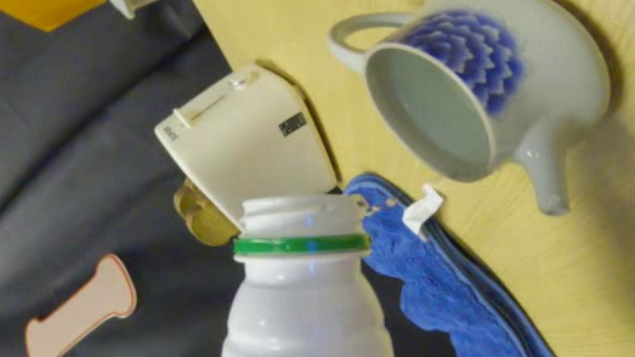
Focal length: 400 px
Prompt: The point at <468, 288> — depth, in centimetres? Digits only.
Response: 35.7

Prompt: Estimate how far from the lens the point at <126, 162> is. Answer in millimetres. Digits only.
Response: 667

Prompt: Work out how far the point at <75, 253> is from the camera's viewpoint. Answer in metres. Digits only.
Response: 0.636

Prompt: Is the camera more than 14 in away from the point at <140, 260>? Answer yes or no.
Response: yes

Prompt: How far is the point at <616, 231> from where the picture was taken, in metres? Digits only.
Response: 0.182

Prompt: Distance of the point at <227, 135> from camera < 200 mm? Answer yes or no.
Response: no

